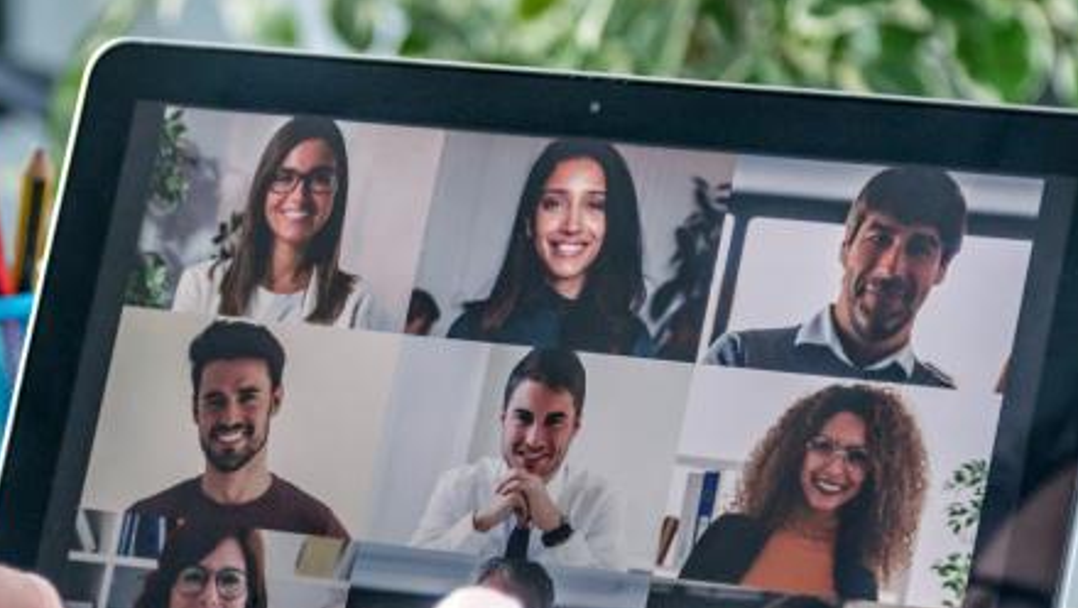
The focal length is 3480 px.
Q1. Measure the point at [780, 312] to the laptop near [584, 464], straight line.
A1. 7.6 cm

Q2. Could you check if the black screen bezel is closer to the camera than 70 cm?
A2. no

Q3. camera to the laptop distance pls
A3. 106.5 cm

Q4. how far away is the point at [780, 312] from the camera in this shot
A4. 106.0 cm

Q5. camera to the point at [795, 160] distance pls
A5. 107.3 cm

Q6. I need the actual distance from the black screen bezel near [611, 118] to the point at [795, 160], not the on-screen one.
A6. 6.2 cm

